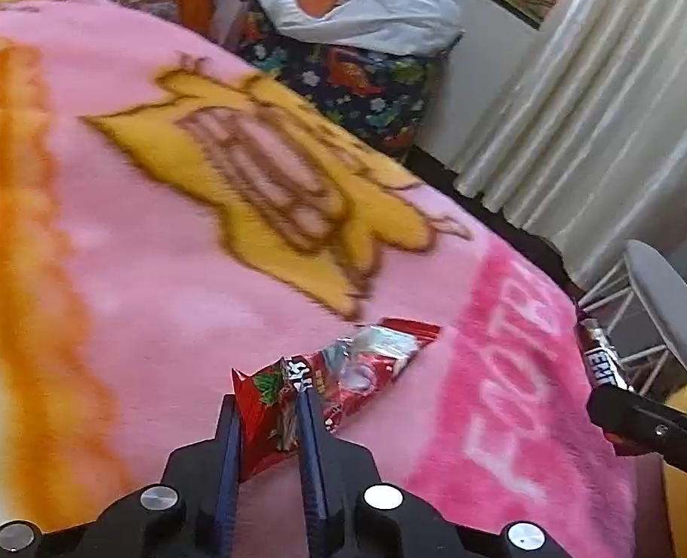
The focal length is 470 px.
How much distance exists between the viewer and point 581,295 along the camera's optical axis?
1328mm

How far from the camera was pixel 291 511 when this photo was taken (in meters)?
0.123

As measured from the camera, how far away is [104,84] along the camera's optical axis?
21.6cm

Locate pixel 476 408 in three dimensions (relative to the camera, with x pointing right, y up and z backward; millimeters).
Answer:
(59, -55, -192)

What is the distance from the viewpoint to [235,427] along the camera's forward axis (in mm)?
100

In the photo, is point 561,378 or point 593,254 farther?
point 593,254

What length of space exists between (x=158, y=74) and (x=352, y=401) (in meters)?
0.219

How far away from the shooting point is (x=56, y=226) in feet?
0.467

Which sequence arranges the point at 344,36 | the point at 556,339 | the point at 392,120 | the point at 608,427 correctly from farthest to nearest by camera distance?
1. the point at 392,120
2. the point at 344,36
3. the point at 556,339
4. the point at 608,427

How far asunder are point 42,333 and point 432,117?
4.652 feet

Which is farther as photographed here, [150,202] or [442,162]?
[442,162]

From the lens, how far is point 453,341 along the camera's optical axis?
219mm

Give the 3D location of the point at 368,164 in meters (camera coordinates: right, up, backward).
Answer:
(0.016, 0.069, -0.278)

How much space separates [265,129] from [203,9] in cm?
137.0

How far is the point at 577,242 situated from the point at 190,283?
1.385 metres

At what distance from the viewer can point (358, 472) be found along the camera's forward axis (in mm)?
88

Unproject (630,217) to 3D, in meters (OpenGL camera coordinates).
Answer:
(0.827, 0.178, -1.139)

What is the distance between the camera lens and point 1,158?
0.147 m

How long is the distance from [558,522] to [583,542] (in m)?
0.022

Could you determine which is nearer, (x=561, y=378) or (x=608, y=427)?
(x=608, y=427)

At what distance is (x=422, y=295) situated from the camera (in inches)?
9.21

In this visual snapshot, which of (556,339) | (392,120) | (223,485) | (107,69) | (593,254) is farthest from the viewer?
(593,254)

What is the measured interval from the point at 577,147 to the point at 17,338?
1.333 meters
